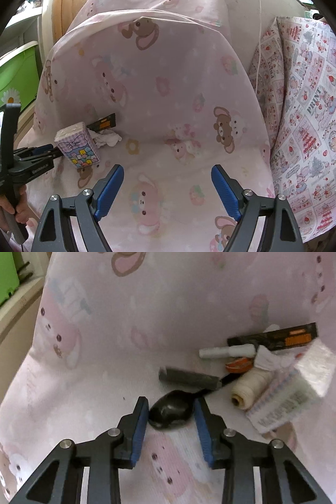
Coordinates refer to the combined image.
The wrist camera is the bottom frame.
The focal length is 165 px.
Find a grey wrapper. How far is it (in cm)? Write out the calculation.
Position in the image: (189, 380)
Edges: (159, 372), (221, 384)
Span in pixels = sqrt((221 - 159)^2 + (384 - 372)^2) = 63 px
Actual span ≈ 5.3 cm
Distance from the camera = focal length * actual span / span in pixels = 165 * 5.3 / 63 = 13.9 cm
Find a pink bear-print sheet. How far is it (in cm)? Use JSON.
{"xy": [171, 300], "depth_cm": 11.7}
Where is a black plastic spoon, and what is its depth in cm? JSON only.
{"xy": [171, 413], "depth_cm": 12.0}
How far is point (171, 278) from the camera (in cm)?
10.5
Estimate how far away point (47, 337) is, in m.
0.122
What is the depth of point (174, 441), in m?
0.113
